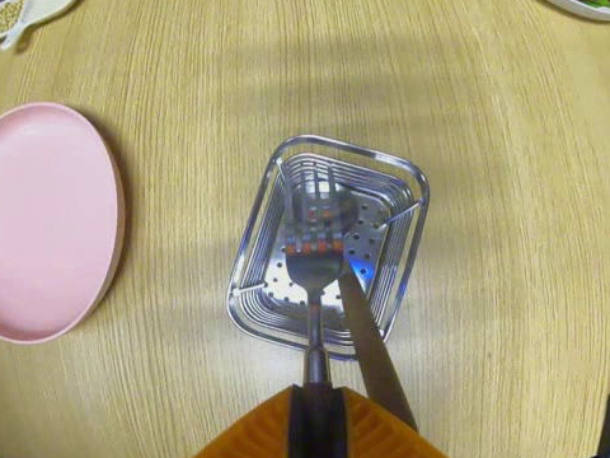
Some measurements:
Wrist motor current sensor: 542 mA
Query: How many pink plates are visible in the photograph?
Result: There is one pink plate visible.
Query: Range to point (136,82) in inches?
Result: Approximately 12.3 inches.
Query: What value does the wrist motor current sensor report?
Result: 542 mA
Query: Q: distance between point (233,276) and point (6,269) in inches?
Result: About 8.0 inches.
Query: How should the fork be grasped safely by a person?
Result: By the handle, away from the tines.
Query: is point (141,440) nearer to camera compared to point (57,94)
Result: Yes.
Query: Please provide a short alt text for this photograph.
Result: A fork is held above a metal basket on a light wood-grain table, with a pink plate to the left.
